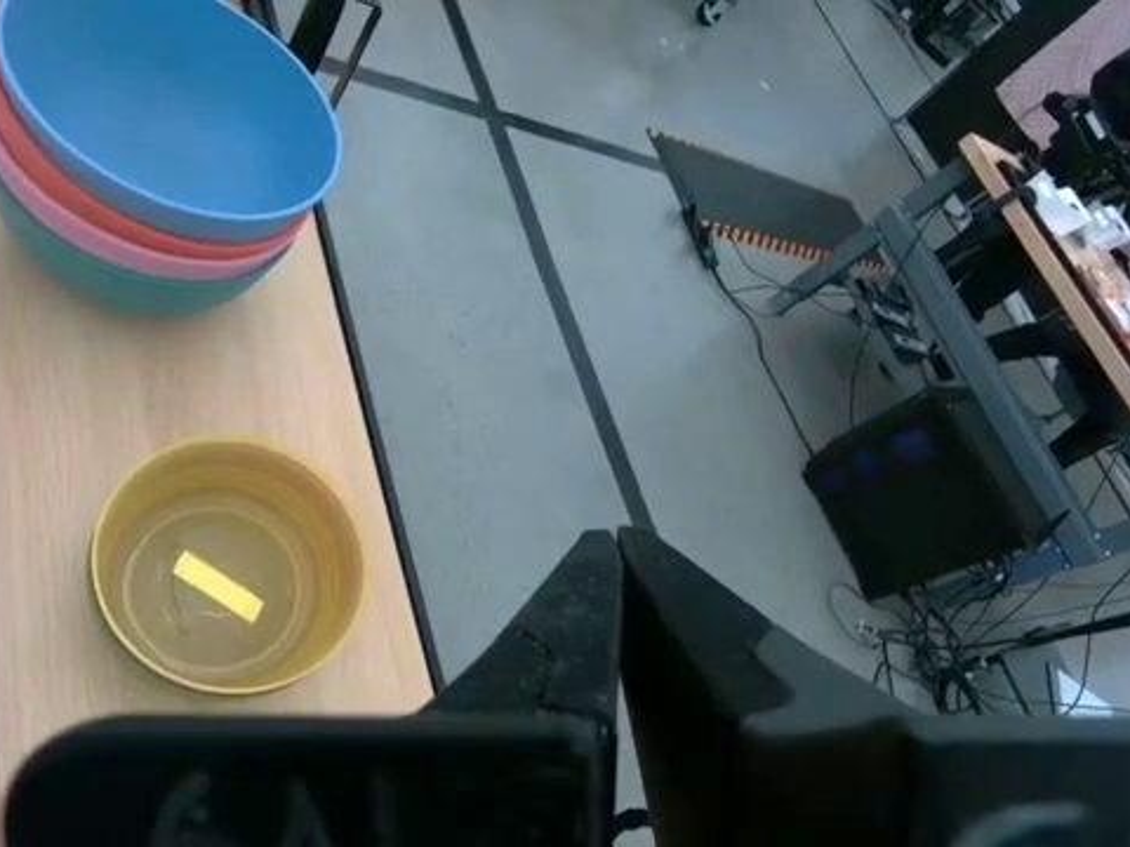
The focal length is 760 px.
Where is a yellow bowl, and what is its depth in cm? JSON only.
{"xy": [229, 565], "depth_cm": 38.4}
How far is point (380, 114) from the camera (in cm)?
203.9
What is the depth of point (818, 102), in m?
3.90
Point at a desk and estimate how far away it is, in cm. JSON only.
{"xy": [1112, 337], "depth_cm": 189.1}
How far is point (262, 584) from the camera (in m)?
0.39
